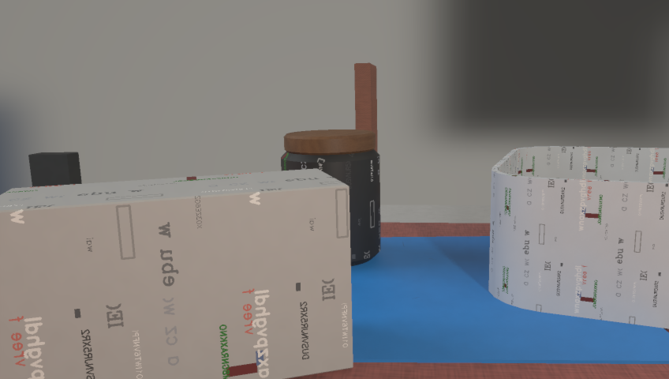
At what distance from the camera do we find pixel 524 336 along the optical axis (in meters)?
0.328

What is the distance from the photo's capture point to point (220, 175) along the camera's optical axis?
1.052 feet

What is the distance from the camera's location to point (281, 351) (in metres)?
0.283

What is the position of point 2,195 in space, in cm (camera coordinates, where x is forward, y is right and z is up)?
(27.5, -16.4, -0.3)

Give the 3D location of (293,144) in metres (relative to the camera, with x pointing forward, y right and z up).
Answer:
(0.454, -0.033, 0.037)

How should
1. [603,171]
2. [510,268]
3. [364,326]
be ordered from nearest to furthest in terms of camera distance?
[364,326]
[510,268]
[603,171]

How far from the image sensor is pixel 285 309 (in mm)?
280

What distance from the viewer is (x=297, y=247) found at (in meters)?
0.276

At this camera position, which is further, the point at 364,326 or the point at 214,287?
the point at 364,326

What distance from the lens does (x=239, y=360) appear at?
27.8 cm

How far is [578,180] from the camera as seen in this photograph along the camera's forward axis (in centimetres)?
33.9

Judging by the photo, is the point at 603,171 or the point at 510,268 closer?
the point at 510,268

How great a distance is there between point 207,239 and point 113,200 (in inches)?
1.81

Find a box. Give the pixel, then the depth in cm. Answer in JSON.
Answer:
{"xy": [177, 278], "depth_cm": 26.3}

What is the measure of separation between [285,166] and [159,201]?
21.4 cm

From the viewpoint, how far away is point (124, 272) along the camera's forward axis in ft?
0.839

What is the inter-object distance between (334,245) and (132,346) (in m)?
0.108

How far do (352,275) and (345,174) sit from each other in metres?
0.081
